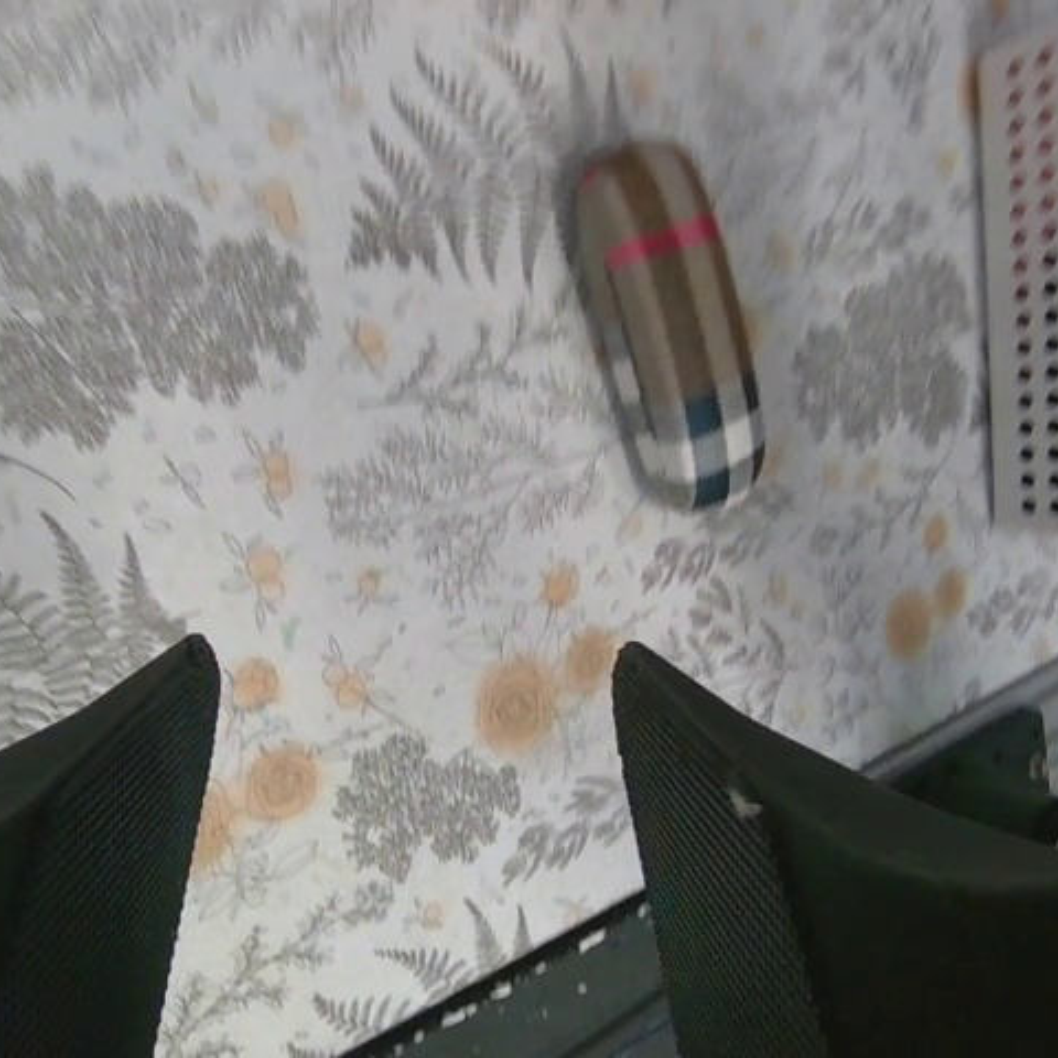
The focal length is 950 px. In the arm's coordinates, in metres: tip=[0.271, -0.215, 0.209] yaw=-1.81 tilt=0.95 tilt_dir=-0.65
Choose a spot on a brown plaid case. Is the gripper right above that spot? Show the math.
Brown plaid case: pixel (651, 252)
Going straight down, the gripper lands at: (142, 580)
Error right in the picture ≈ 0.189 m
Error up in the picture ≈ 0.127 m
Picture right, in the arm's axes = (cos(yaw), sin(yaw)) = (cos(-1.81), sin(-1.81)) = (-0.237, -0.972)
Picture up, in the arm's axes = (-sin(yaw), cos(yaw)) = (0.972, -0.237)
Move = error right × picture right + error up × picture up = 0.189 × (-0.237, -0.972) + 0.127 × (0.972, -0.237) = (0.079, -0.214) m
New position = tip + move = (0.271, -0.215) + (0.079, -0.214) = (0.350, -0.429) m
Length of the move = √(0.079² + (-0.214)²) = 0.228 m
Lined up (within 0.02 m)? 0.228 ≥ 0.02, so no
